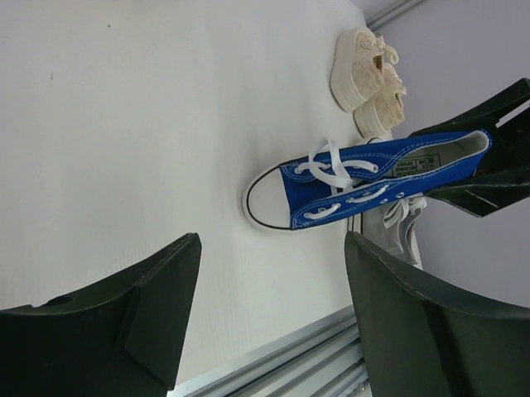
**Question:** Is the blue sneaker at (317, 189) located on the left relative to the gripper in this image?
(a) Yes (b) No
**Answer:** b

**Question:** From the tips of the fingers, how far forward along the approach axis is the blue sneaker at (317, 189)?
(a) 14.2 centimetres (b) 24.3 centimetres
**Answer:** a

